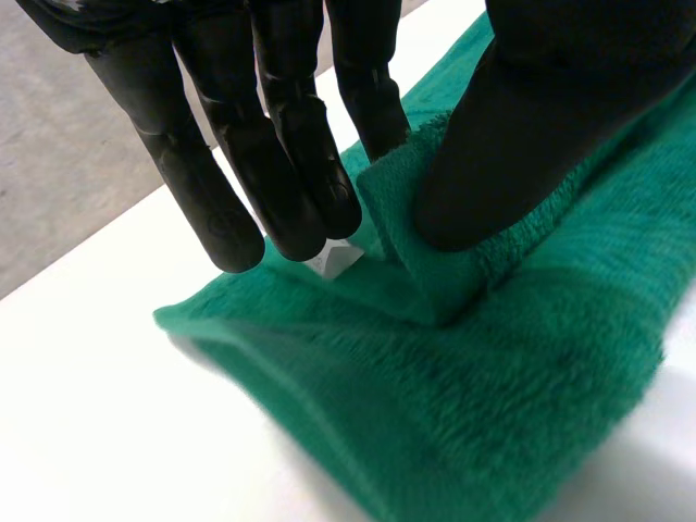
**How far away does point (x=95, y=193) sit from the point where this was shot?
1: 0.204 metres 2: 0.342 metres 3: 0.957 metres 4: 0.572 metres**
4

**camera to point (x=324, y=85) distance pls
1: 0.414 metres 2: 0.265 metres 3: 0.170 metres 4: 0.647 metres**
4

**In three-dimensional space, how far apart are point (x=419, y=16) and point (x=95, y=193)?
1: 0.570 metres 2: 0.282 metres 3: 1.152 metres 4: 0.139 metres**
1

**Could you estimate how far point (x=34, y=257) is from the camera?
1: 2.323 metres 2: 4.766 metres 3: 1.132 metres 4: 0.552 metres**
4

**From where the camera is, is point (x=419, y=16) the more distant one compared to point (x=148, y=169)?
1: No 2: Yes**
2

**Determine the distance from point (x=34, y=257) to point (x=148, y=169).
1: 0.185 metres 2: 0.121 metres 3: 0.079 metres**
1

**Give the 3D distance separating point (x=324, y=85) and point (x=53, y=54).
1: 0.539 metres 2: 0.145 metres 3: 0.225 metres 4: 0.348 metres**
4

